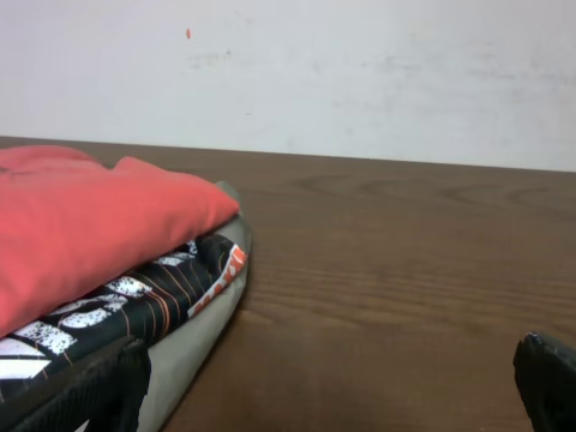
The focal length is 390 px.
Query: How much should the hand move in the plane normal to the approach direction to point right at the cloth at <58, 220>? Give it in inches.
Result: Left by 6.9 in, down by 1.5 in
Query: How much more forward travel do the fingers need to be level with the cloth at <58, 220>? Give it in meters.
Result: 0.149 m
